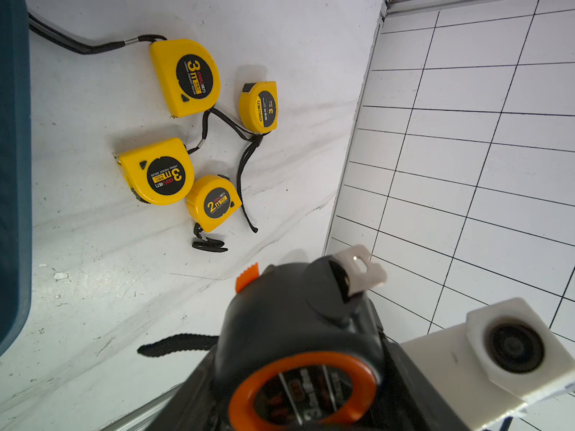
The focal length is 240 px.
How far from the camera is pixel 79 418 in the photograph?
0.268 metres

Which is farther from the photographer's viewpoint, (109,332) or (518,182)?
(518,182)

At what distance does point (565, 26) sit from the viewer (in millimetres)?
394

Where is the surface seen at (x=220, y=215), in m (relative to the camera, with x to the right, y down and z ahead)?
(-0.082, 0.000, 0.301)

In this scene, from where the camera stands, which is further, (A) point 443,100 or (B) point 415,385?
(A) point 443,100

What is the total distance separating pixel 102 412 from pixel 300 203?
0.385m

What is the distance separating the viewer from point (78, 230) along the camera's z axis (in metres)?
0.221

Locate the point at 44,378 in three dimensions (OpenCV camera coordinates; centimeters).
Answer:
(-22.5, 14.1, 23.4)

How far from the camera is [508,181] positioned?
0.441m

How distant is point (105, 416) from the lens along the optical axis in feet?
0.949

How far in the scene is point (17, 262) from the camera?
15.0cm

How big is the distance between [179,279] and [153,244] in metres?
0.061

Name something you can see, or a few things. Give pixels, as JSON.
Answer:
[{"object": "black tape measure", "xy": [300, 328]}]

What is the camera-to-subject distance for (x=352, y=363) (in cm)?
6.4

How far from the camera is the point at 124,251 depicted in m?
0.255

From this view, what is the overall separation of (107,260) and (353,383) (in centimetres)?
26.4

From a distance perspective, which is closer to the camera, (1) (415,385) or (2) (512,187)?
(1) (415,385)

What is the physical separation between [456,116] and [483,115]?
4.5 cm
